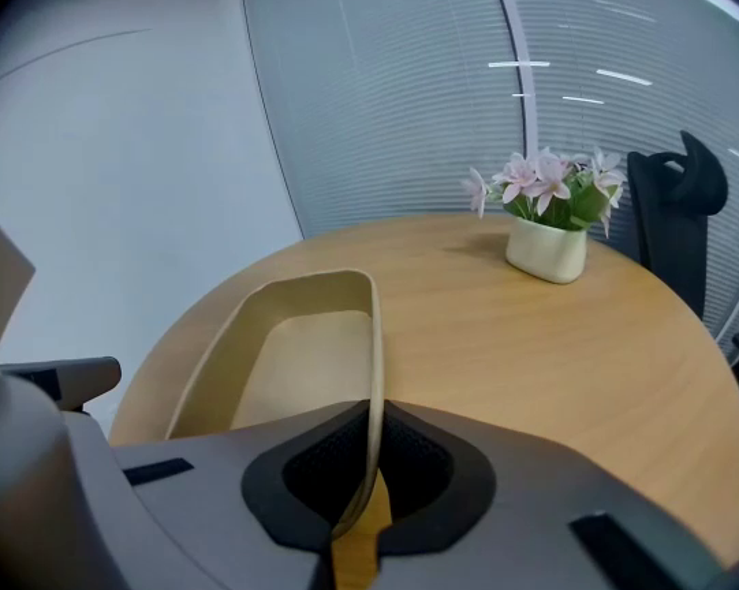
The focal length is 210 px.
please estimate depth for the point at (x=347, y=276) 0.162 metres.
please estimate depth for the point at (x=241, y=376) 0.146 metres.
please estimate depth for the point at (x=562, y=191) 0.150 metres.
